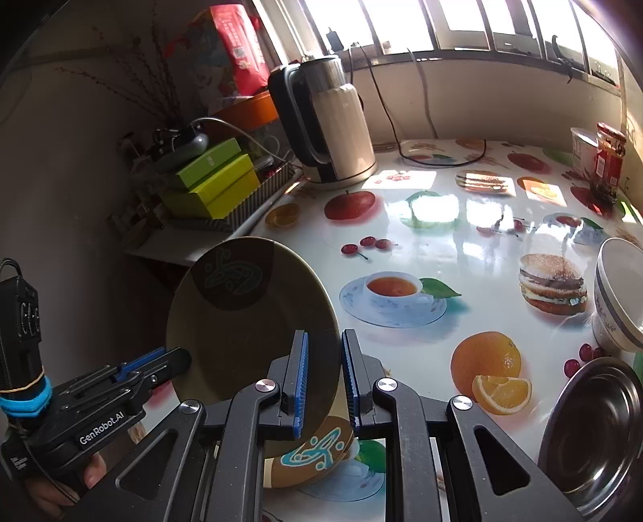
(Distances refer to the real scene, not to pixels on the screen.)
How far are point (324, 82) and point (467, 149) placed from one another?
0.319 meters

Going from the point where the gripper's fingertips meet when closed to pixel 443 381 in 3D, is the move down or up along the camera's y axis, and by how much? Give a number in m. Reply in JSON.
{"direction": "down", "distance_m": 0.049}

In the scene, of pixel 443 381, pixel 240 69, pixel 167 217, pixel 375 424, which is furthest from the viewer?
pixel 167 217

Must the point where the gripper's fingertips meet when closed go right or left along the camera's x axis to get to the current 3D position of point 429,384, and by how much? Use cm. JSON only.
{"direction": "right", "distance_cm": 8.5}

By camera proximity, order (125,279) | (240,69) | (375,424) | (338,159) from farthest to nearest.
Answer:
(125,279) > (240,69) > (338,159) > (375,424)

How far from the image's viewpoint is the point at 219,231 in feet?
1.548

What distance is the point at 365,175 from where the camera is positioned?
1.353 ft

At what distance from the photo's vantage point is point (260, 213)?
0.485m

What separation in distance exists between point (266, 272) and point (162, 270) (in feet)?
3.103

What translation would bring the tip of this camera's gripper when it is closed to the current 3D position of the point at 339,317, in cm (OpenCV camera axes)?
(1.7, 0.7, 11.3)

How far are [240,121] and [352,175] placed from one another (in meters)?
0.307

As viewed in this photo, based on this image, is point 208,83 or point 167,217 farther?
point 167,217

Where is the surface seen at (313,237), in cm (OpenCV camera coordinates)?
(-1.1, -5.1, 34.5)

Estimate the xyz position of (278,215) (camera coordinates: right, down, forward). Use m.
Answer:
(-0.076, -0.103, 0.425)

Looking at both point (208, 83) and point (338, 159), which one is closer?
point (338, 159)

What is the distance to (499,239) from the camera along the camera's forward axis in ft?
0.766

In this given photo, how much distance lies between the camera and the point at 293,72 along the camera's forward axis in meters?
0.265

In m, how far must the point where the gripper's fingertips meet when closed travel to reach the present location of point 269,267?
0.055

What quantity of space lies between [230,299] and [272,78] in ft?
0.972

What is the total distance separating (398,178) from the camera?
0.387 meters

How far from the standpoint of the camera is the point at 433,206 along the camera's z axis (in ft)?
1.008

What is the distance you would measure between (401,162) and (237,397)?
475 mm

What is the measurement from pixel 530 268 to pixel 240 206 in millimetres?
469

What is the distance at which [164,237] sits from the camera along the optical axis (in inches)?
24.15

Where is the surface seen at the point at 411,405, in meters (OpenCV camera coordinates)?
(0.028, 0.041, 0.065)

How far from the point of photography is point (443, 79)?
0.382 m

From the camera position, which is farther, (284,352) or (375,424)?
(284,352)
